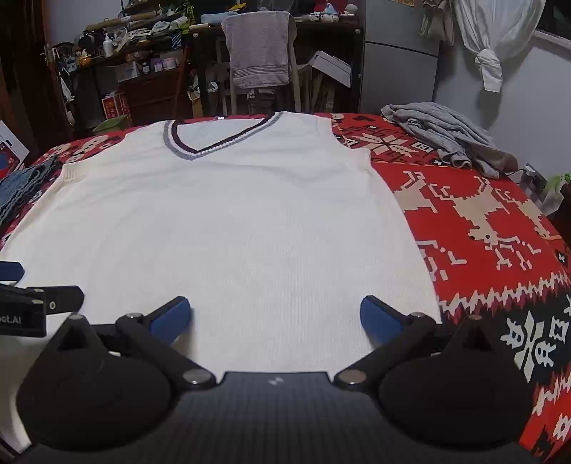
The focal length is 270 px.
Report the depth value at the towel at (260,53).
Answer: 95.5 centimetres
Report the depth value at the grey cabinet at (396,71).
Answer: 122.4 centimetres
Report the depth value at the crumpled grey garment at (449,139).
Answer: 31.6 centimetres
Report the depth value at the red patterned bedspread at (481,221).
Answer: 21.0 centimetres
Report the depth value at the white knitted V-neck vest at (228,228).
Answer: 19.9 centimetres
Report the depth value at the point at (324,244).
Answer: 18.5 centimetres
